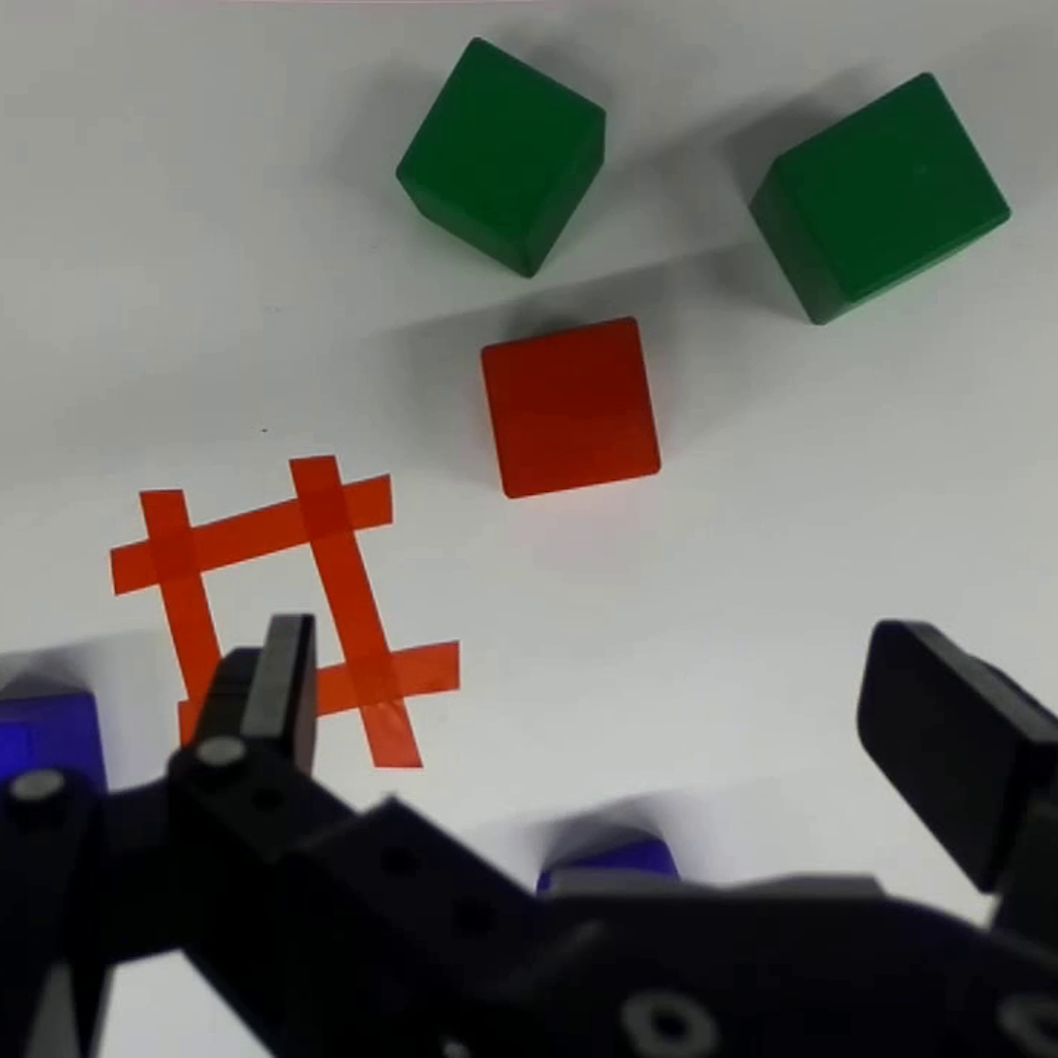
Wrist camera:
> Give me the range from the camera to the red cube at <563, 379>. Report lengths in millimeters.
315
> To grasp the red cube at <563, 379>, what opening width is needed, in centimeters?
4.9
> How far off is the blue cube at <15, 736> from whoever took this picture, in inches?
14.3
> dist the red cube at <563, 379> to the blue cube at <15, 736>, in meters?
0.230
